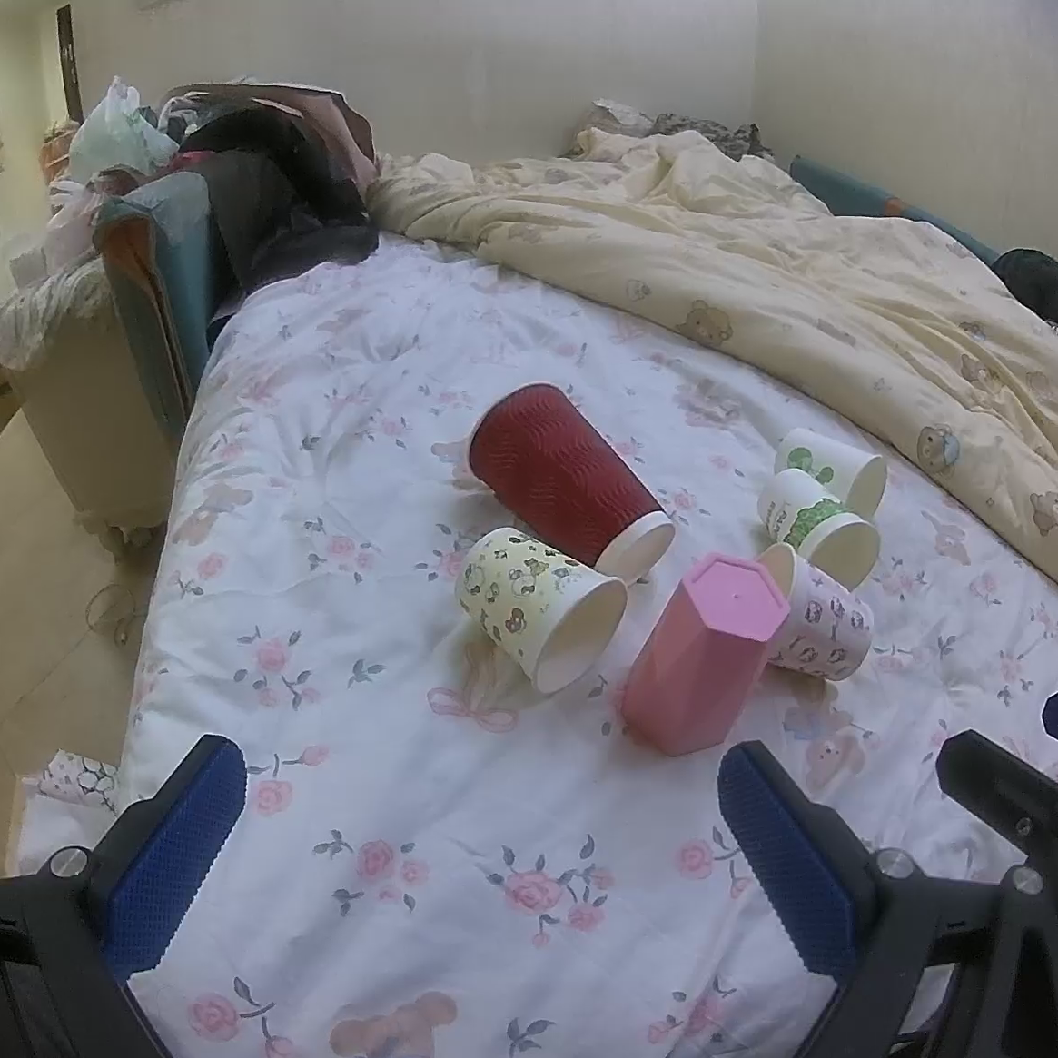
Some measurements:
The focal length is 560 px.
The width of the yellow patterned paper cup located at <539, 604> is 57 mm.
In this image, the depth of the pink-print paper cup located at <827, 628> is roughly 263 mm.
Between the floral bedsheet located at <464, 904> and the yellow patterned paper cup located at <539, 604>, the object deeper in the scene is the yellow patterned paper cup.
The real-world length of the yellow patterned paper cup located at <539, 604> comes to approximately 88 mm.
